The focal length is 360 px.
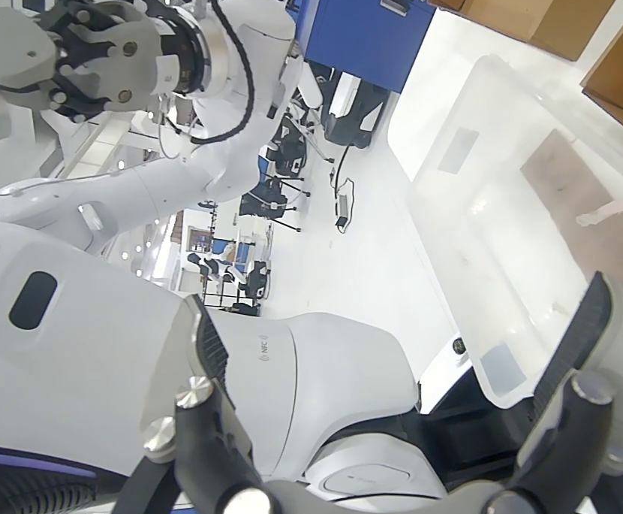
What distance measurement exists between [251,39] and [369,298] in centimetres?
189.8

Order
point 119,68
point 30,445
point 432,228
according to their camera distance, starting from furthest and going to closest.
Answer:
point 432,228, point 30,445, point 119,68

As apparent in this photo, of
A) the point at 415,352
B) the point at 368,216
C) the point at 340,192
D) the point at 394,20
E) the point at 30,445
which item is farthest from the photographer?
the point at 340,192

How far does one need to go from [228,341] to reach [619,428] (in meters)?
0.45

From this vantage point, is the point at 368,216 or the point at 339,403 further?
the point at 368,216

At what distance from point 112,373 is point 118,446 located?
6.8cm

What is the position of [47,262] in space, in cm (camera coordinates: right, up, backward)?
(-25.6, -0.6, -38.8)

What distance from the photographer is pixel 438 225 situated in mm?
447

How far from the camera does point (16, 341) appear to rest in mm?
325

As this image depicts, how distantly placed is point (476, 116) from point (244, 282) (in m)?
3.94

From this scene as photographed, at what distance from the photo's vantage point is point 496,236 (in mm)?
413

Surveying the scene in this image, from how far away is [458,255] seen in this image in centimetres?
41.7

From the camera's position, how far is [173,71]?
31.2 cm

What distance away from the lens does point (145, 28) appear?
10.81 inches

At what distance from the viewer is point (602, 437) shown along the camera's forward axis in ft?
0.18

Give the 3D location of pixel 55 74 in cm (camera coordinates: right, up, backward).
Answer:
(-16.1, 11.5, -25.0)

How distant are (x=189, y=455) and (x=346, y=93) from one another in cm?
242.4

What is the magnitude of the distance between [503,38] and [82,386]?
0.64 meters

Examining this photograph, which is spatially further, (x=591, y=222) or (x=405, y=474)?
(x=405, y=474)

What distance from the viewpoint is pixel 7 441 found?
0.30 m

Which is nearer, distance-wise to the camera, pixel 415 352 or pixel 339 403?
pixel 339 403

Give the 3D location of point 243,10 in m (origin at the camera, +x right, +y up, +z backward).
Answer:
(-0.062, 0.235, -0.360)

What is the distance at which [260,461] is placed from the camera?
42.6 centimetres
